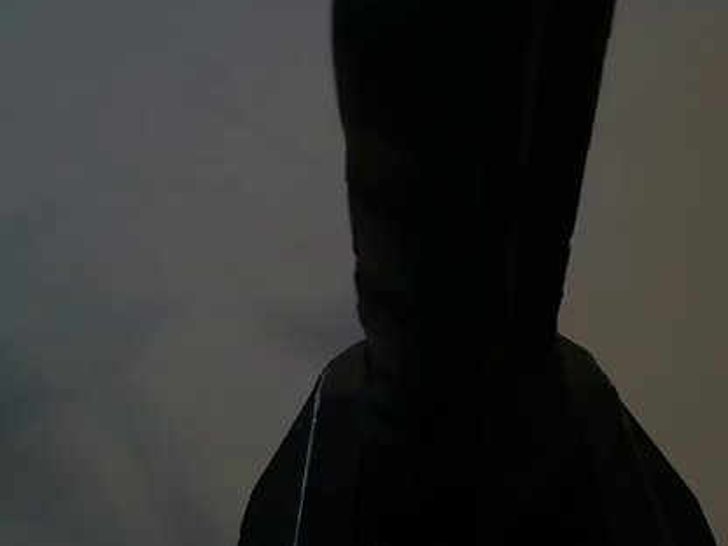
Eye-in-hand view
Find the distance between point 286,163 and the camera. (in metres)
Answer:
0.285 m.
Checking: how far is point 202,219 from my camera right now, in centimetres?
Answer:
32.3 cm.
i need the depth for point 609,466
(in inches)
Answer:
2.8 in.
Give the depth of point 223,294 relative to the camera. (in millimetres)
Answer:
354 mm.
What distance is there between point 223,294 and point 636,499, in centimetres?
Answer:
30.1 cm.
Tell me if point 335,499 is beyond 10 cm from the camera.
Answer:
Nope.
